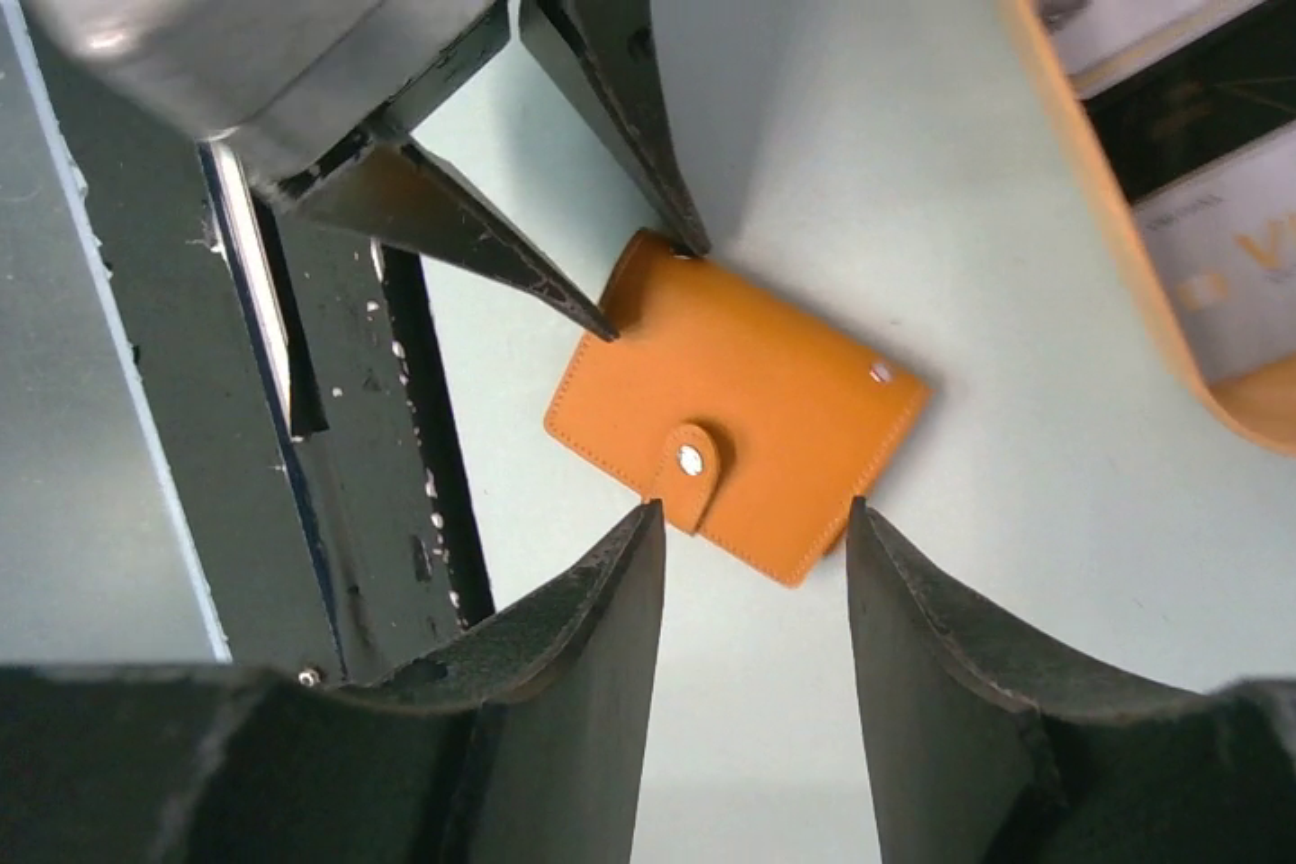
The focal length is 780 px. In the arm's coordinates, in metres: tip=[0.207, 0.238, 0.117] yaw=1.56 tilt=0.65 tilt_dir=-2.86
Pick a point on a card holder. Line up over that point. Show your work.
Card holder: pixel (737, 409)
Going straight down, the gripper lands at: (821, 406)
Error right in the image ≈ -0.026 m
Error up in the image ≈ -0.002 m
Image right, in the arm's axes = (cos(yaw), sin(yaw)) = (cos(1.56), sin(1.56)) = (0.011, 1.000)
Image up, in the arm's axes = (-sin(yaw), cos(yaw)) = (-1.000, 0.011)
Move = error right × image right + error up × image up = -0.026 × (0.011, 1.000) + (-0.002) × (-1.000, 0.011) = (0.002, -0.026) m
Goal = tip + move = (0.207, 0.238) + (0.002, -0.026) = (0.209, 0.212) m
Length of the move = √(0.002² + (-0.026)²) = 0.026 m
Lined up before the move (within 0.02 m)? 0.026 ≥ 0.02, so no
